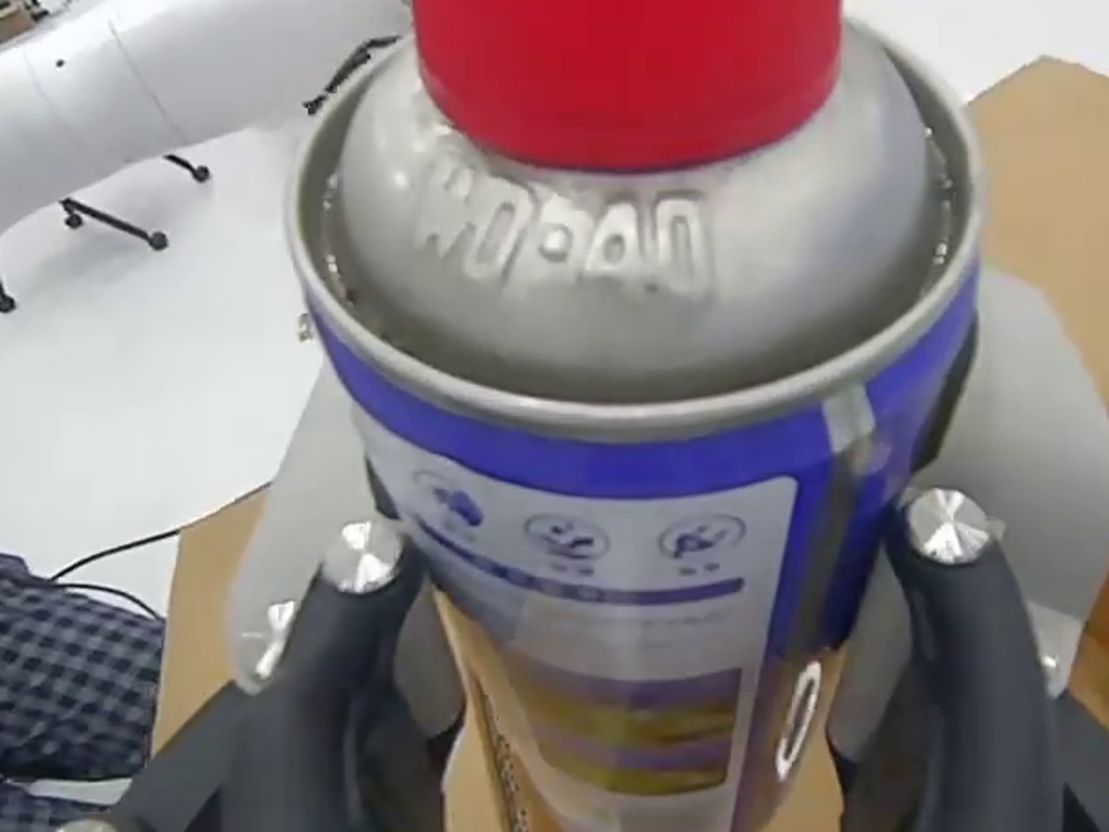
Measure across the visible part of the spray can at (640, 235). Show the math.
True size ~ 5.8 cm
Edges: (297, 193), (973, 276)
Size in the image = sqrt((973 - 297)**2 + (276 - 193)**2) = 681 px
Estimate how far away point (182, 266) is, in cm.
235.6
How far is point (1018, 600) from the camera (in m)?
0.08
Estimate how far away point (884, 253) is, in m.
0.07
